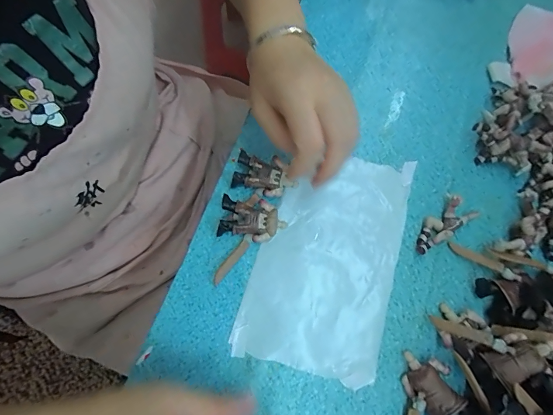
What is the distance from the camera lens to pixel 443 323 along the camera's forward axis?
0.270m

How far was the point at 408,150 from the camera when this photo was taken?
338mm

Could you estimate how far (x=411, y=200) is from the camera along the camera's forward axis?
0.321 metres

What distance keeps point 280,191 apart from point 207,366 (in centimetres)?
16.0

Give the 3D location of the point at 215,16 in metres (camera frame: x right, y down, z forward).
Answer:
(-0.183, -0.575, 1.024)

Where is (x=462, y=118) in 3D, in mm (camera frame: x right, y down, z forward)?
(191, -91, 349)

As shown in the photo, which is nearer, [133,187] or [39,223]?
[39,223]

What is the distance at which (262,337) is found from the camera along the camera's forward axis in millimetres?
282

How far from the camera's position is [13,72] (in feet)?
0.702

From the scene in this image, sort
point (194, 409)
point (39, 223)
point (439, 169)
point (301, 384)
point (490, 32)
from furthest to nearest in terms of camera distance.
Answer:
point (490, 32) → point (439, 169) → point (301, 384) → point (39, 223) → point (194, 409)

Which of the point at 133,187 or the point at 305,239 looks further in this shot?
the point at 133,187

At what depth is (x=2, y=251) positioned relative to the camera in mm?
245

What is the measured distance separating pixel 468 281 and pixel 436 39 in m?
0.272

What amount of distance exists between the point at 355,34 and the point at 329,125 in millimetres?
206

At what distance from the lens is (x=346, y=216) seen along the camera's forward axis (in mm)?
319

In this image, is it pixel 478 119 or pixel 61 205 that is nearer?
pixel 61 205

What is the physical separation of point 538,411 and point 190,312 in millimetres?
255

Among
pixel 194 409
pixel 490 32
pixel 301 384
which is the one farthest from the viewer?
pixel 490 32

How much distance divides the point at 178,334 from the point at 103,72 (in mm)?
209

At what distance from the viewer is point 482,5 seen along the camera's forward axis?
0.396 metres

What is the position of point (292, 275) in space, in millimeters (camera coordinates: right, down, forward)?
(14, 60, 301)

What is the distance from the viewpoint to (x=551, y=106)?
1.032ft

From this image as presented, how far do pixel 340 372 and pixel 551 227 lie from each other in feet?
0.741
